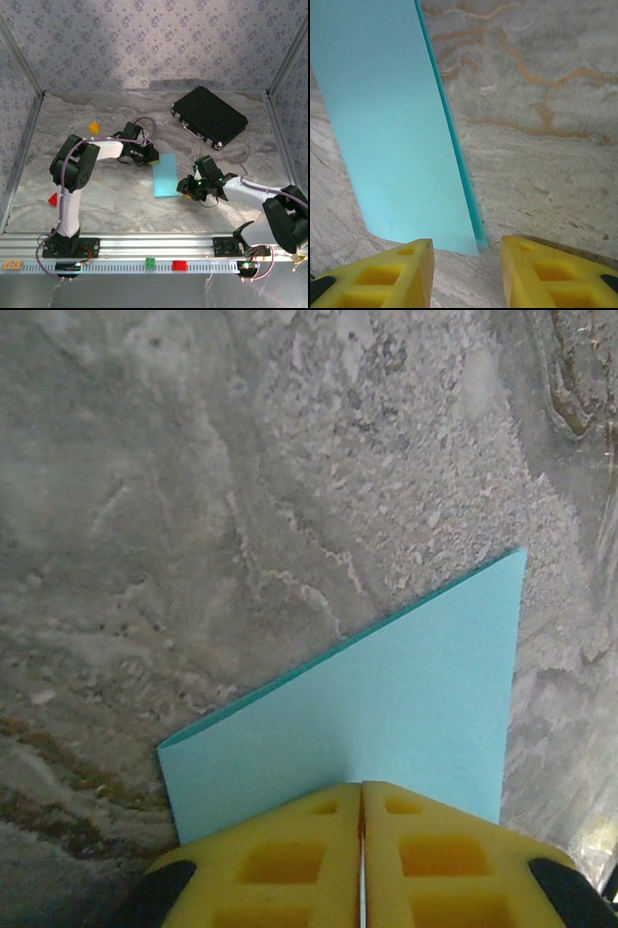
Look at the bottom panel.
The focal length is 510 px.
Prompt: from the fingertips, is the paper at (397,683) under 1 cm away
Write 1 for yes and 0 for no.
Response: 0

